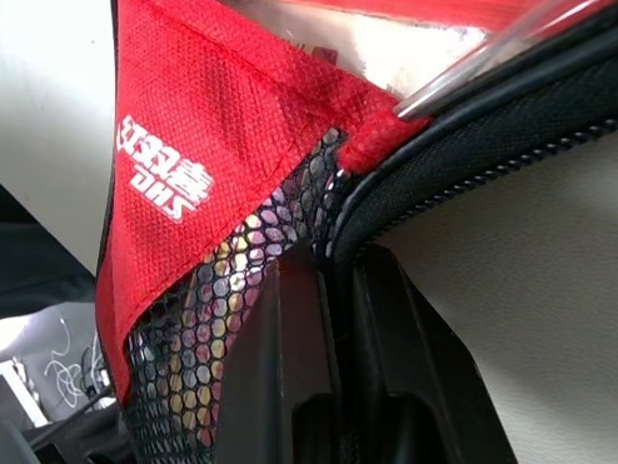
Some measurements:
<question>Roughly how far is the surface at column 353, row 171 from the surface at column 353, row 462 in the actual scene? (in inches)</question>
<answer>1.7</answer>
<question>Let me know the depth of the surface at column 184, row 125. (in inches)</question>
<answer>4.3</answer>
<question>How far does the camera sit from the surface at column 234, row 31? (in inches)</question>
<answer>4.0</answer>
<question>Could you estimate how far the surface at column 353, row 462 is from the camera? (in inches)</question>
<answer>3.0</answer>
